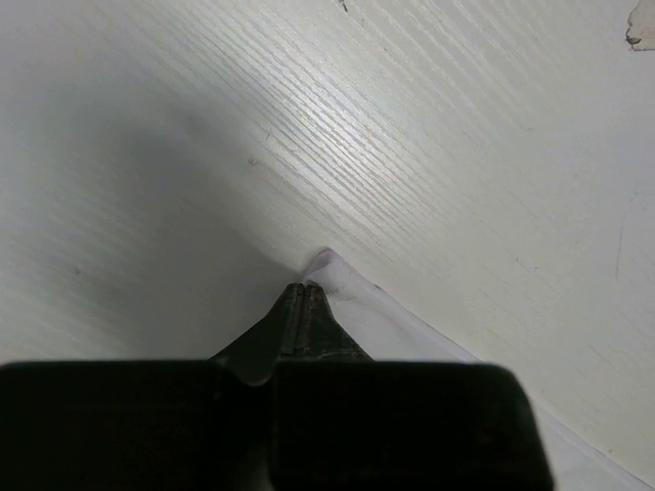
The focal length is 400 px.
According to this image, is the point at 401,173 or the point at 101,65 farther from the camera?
the point at 401,173

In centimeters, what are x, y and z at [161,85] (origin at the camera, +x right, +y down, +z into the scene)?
(-4.8, -5.0, 12.1)

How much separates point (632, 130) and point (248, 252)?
159mm

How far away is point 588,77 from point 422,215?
0.08m

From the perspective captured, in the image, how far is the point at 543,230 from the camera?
165 millimetres

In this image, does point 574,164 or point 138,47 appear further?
point 574,164

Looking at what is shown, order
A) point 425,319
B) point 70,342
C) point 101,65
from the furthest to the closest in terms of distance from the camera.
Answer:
point 425,319 → point 70,342 → point 101,65

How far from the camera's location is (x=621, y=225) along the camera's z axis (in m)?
0.17

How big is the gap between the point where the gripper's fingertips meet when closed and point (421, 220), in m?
0.05

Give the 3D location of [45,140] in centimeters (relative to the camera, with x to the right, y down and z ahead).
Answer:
(-8.2, -3.3, 11.9)

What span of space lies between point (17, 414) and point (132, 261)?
0.11 m

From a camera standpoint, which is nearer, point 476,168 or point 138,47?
point 138,47

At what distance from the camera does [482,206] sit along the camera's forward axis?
156 millimetres

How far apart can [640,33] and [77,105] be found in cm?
19.6

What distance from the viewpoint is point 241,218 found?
13.8 cm

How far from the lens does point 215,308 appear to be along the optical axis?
5.74 inches

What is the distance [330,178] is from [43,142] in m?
0.09

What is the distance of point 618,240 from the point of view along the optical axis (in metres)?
0.17

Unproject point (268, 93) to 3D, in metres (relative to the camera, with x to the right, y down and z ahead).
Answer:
(-0.016, -0.050, 0.128)

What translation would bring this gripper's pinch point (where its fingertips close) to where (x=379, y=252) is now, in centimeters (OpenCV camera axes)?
(2.8, -1.6, 0.3)

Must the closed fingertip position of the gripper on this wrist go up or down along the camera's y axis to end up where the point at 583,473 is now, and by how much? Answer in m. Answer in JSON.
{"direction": "down", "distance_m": 0.106}

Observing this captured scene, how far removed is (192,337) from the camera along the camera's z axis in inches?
5.80

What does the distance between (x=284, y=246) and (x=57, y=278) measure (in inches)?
2.98

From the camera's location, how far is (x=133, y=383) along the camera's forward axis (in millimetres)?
34

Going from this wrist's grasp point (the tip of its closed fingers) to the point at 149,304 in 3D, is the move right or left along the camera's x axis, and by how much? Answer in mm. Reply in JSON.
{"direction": "left", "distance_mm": 54}

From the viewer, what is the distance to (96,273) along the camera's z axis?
0.439 ft

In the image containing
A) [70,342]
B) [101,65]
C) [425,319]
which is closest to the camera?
[101,65]
